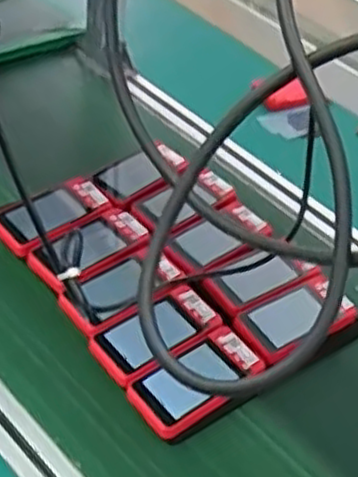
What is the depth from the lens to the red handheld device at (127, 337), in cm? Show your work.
Edge pixels: (102, 366), (204, 301)
True size across the line of sight ≈ 11.8 cm
Apparent size = √((204 − 102)² + (366 − 301)²) = 121 px
Focal length ≈ 740 px
Depth = focal length × true size / apparent size = 740 × 11.8 / 121 = 72.2 cm
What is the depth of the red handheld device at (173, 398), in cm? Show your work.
Edge pixels: (143, 420), (252, 350)
True size across the line of sight ≈ 12.1 cm
Apparent size = √((252 − 143)² + (420 − 350)²) = 130 px
Depth = focal length × true size / apparent size = 740 × 12.1 / 130 = 68.9 cm
